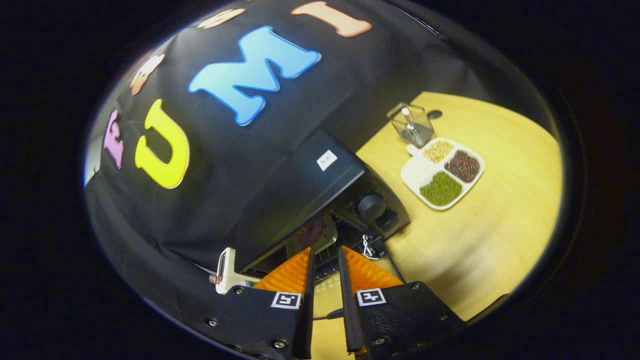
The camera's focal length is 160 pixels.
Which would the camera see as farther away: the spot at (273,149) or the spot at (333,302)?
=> The spot at (273,149)
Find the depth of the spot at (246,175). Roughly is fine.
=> Approximately 49 cm
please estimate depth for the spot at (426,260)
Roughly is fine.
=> Approximately 21 cm
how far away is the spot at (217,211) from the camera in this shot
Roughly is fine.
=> Approximately 52 cm
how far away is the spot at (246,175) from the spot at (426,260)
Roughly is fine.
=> Approximately 55 cm
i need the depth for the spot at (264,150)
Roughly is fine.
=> Approximately 47 cm
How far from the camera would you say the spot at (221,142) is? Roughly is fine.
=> Approximately 41 cm
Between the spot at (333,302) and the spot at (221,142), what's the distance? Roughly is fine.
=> Approximately 58 cm
